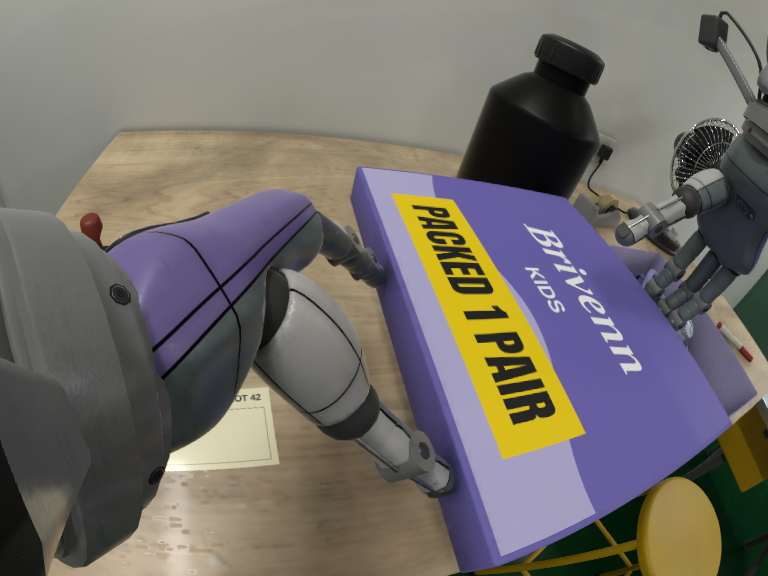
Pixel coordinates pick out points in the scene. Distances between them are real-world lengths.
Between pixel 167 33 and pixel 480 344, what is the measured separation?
72.3 centimetres

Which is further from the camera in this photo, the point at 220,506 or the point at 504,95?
the point at 504,95

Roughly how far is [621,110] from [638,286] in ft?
2.68

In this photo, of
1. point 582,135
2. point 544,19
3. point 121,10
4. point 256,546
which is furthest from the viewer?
point 544,19

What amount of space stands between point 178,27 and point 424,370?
2.328 ft

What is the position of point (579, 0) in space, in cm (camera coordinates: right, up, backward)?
(42.3, 62.2, -55.8)

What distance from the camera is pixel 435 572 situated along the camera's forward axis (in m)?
0.23

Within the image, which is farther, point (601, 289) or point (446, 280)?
point (601, 289)

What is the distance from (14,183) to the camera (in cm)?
55.6

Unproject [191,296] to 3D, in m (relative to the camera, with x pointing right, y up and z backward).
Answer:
(-0.035, -0.002, -0.062)

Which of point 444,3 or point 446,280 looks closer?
point 446,280

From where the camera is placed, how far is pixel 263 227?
9.4cm

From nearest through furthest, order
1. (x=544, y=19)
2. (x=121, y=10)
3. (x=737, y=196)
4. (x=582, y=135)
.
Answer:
(x=737, y=196)
(x=582, y=135)
(x=121, y=10)
(x=544, y=19)

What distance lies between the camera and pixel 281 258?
0.10m

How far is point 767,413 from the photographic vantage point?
67.0cm

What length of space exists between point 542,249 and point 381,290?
132 millimetres

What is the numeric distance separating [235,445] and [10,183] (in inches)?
35.96

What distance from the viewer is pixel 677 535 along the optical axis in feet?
1.65

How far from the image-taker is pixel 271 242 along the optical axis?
0.09m

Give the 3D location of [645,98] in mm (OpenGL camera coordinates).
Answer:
(723, 524, -760)

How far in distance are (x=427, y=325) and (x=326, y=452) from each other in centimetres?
17.6

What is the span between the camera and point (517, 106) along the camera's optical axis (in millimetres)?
345

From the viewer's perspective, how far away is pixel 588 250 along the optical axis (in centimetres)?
28.9
